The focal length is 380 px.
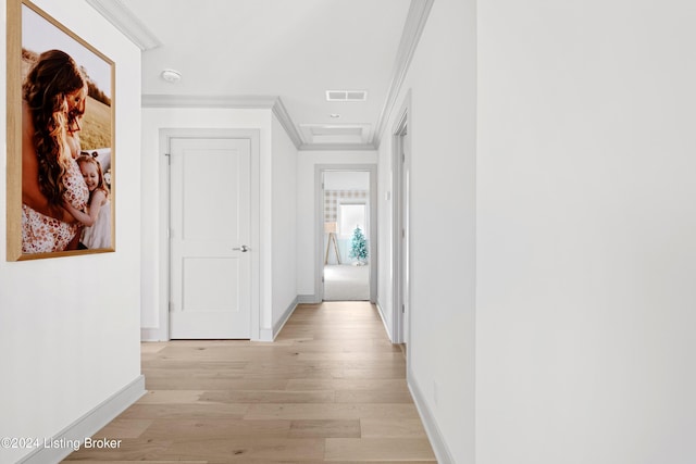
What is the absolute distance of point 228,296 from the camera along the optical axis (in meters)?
3.93

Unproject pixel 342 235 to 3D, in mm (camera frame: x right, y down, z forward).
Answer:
(-194, 106, 12281)

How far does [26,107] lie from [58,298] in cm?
90

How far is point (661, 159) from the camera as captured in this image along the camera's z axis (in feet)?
1.66

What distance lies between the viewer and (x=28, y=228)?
168 cm

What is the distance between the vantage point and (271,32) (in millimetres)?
2646

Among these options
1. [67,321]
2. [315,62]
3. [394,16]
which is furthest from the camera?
[315,62]

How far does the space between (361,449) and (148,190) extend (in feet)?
10.8

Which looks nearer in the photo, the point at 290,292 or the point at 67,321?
the point at 67,321

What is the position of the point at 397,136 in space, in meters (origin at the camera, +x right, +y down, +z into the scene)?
(0.49, -0.95, 3.76)

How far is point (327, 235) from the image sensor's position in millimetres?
12039

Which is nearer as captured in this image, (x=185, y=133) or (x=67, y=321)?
(x=67, y=321)

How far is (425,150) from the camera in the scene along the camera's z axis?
2223 mm

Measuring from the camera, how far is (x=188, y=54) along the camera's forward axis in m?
3.00

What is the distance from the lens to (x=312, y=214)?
5.88 meters

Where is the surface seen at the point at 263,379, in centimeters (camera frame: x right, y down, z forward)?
(-64, 113, 289)

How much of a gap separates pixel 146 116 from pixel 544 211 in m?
4.12

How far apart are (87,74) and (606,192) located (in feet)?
8.11

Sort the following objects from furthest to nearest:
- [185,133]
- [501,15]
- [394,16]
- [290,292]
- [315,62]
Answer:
[290,292], [185,133], [315,62], [394,16], [501,15]

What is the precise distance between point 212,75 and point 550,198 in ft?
10.9

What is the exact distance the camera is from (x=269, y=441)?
6.70 feet

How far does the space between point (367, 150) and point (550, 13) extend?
5.16 metres

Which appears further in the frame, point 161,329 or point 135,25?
point 161,329
